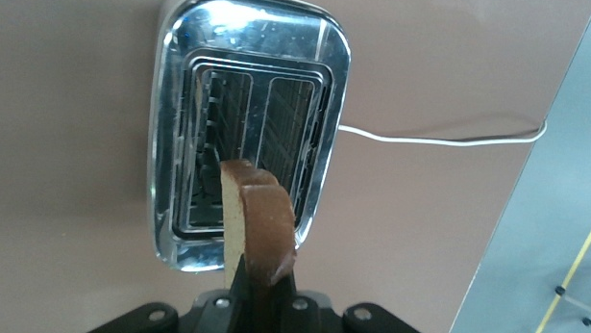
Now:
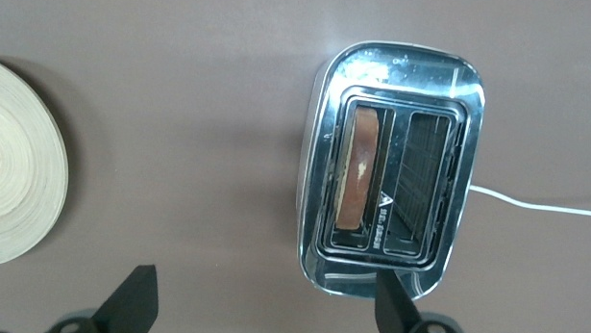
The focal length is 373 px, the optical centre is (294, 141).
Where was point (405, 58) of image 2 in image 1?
[261, 13]
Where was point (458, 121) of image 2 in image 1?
[323, 85]
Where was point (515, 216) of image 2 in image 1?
[374, 149]
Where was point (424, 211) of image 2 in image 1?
[288, 176]
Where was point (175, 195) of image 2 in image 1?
out of view
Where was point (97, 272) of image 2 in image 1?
out of view
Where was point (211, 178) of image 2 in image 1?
[37, 140]
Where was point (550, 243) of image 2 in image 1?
[401, 168]
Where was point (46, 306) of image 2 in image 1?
out of view
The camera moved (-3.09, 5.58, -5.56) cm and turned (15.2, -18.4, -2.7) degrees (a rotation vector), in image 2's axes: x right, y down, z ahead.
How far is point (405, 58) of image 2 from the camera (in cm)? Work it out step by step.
In image 1: (261, 13)
Lens distortion: small
Corrected for the turn = (261, 13) rotated by (-15.2, 18.4, 2.7) degrees = (385, 117)
Disparity in y = 117 - 58 = 59 px
Pixels from centre = 117 - 141 = -24 px
Depth = (focal length * move down - pixels from centre * move ahead) / disparity = (373 * 5.58 - (-24) * (-5.56)) / 59 = (2081.34 - 133.44) / 59 = 1947.9 / 59 = 33.0 cm
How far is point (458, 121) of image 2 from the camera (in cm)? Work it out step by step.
In image 1: (323, 85)
Lens distortion: small
Corrected for the turn = (323, 85) rotated by (-15.2, 18.4, 2.7) degrees = (452, 189)
Disparity in y = 189 - 121 = 68 px
Pixels from centre = 189 - 141 = 48 px
Depth = (focal length * move down - pixels from centre * move ahead) / disparity = (373 * 5.58 - 48 * (-5.56)) / 68 = (2081.34 - (-266.88)) / 68 = 2348.22 / 68 = 34.5 cm
